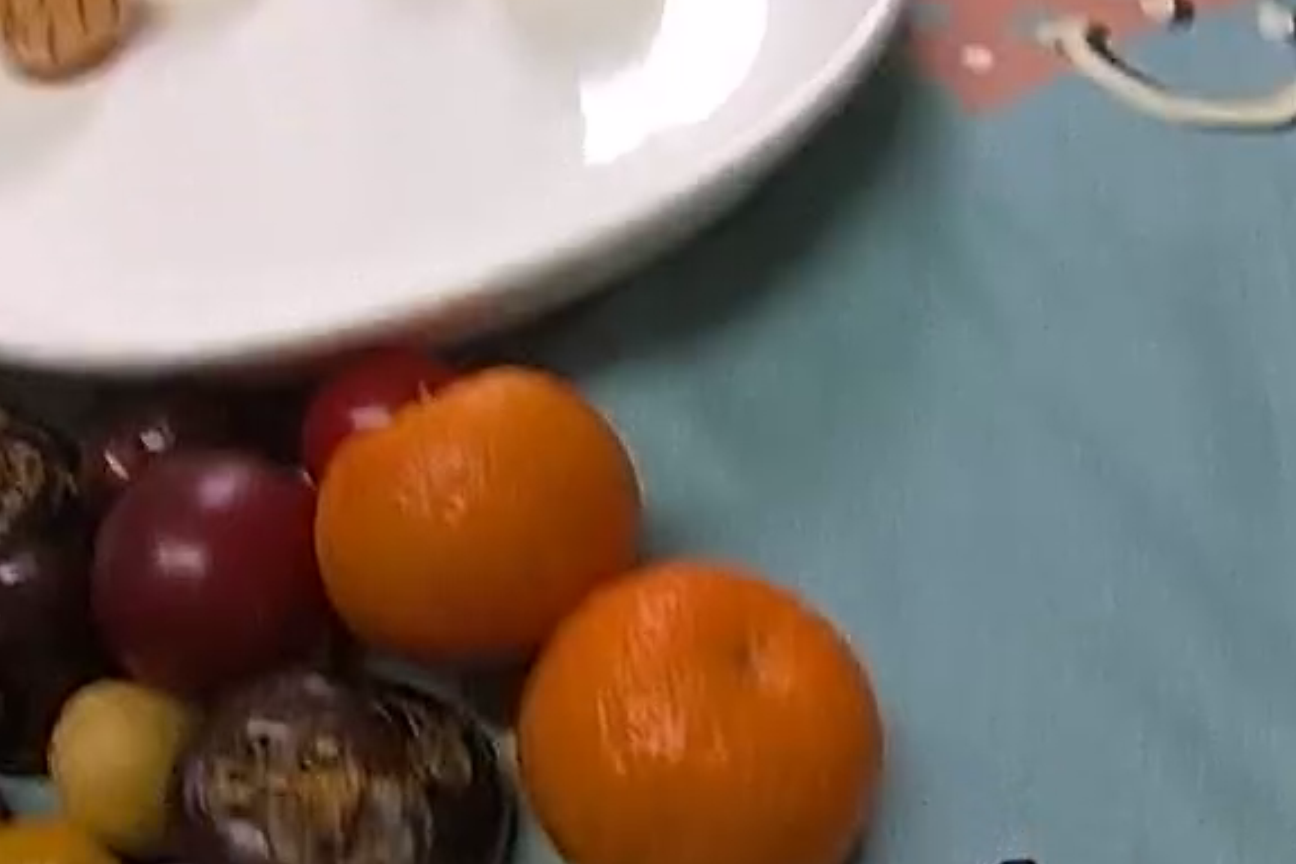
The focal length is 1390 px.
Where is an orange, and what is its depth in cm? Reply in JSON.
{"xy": [694, 739], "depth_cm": 16.2}
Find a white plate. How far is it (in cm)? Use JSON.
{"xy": [394, 129], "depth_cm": 29.0}
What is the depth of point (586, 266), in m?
0.22
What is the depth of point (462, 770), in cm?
18.3
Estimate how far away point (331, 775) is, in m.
0.18
